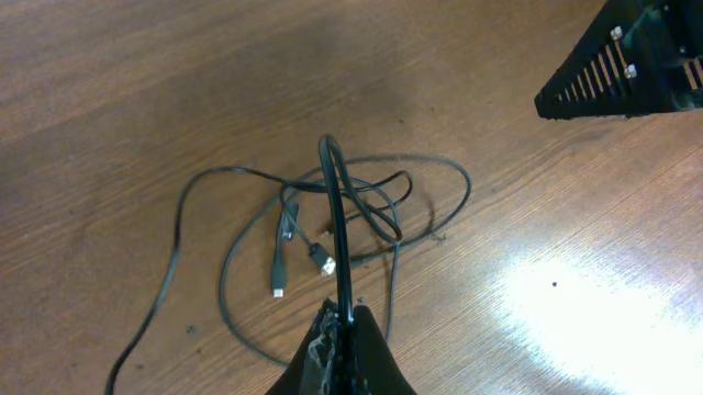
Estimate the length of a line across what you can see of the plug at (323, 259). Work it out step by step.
Real span ≈ 3.2 cm
Edge pixels: (313, 244), (332, 273)
Span in the image = √((332 − 313)² + (273 − 244)²) = 35 px
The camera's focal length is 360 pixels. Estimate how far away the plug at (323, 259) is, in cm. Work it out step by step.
Depth = focal length × real span / span in the image = 360 × 3.2 / 35 = 32.9 cm
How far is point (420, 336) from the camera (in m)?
0.332
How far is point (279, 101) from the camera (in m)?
0.360
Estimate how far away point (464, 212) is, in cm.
36.6
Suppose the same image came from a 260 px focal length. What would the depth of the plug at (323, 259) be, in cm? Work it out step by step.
Depth = focal length × real span / span in the image = 260 × 3.2 / 35 = 23.8 cm
